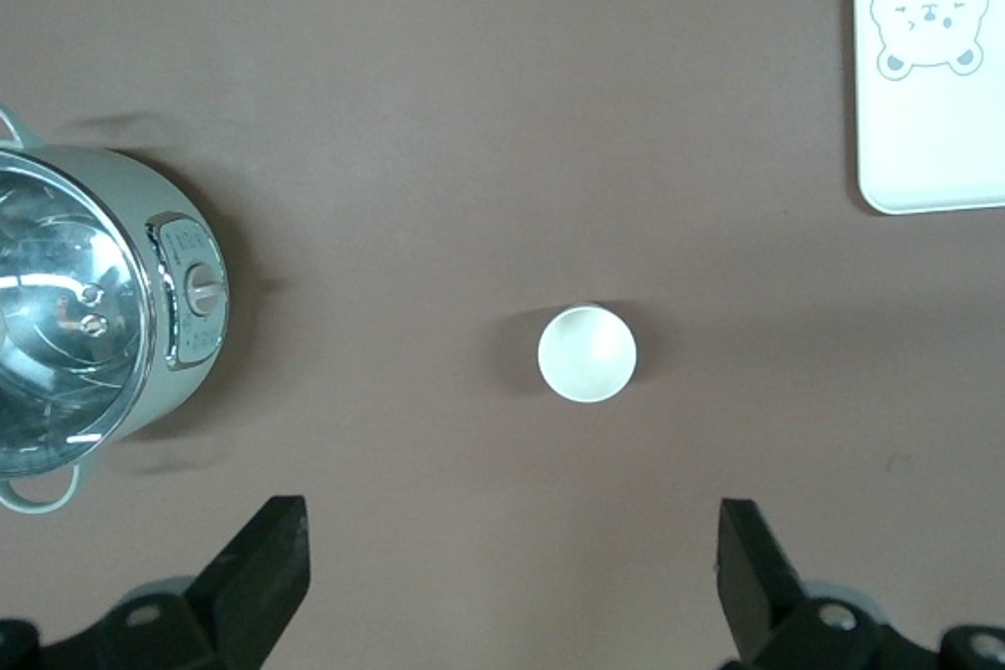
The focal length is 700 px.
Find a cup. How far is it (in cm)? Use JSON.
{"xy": [584, 344], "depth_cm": 57.1}
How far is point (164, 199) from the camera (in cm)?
56.1
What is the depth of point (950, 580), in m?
0.661
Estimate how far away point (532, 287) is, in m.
0.627
